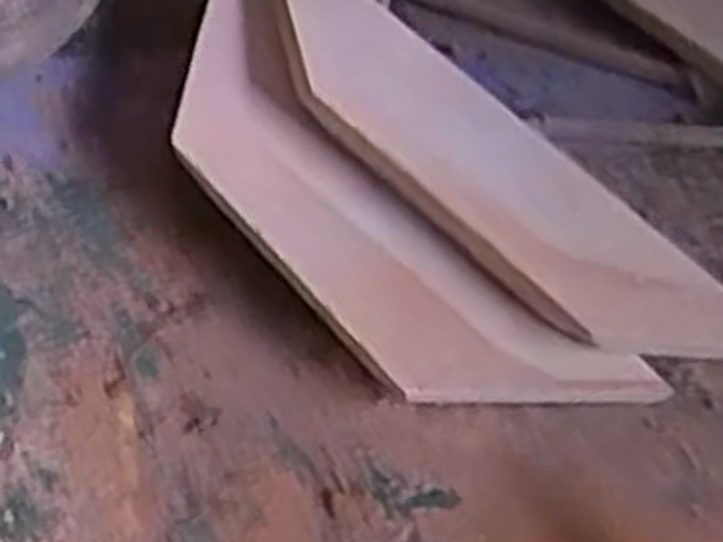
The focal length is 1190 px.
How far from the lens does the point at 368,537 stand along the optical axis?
1.098 feet

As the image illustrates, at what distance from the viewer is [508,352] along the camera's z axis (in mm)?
351

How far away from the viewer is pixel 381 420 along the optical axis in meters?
0.350

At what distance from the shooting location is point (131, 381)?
342 mm

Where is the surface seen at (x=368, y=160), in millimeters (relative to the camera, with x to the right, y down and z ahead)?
(1, -32, 356)

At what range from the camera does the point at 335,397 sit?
1.150 feet

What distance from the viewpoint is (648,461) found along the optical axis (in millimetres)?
361

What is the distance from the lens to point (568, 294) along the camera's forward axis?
1.152ft

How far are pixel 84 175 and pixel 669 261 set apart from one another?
173mm

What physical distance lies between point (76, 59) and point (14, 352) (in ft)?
0.343

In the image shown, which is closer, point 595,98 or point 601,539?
point 601,539

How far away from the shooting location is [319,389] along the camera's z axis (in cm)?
35.0

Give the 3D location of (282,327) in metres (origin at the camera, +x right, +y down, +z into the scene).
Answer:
(-0.024, 0.017, 0.359)

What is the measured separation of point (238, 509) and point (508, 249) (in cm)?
10.5

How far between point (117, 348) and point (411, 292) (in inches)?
3.38

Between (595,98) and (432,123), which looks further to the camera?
(595,98)

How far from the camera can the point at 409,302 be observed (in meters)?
0.349

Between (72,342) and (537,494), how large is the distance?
13.7 cm

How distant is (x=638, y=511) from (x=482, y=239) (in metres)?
0.085

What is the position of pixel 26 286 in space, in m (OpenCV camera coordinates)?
(-0.100, 0.005, 0.348)
